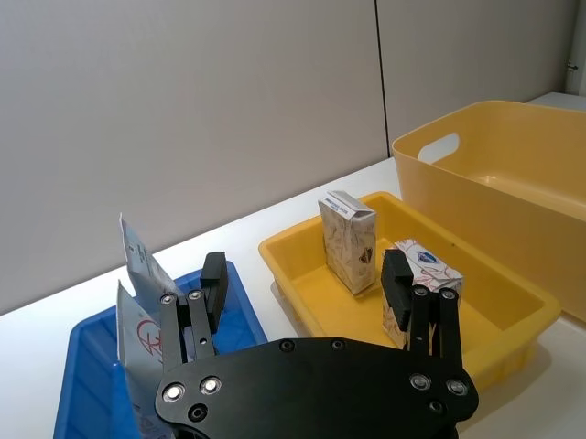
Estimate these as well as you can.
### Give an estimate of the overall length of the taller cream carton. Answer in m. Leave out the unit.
0.117

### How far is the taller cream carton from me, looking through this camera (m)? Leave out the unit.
0.386

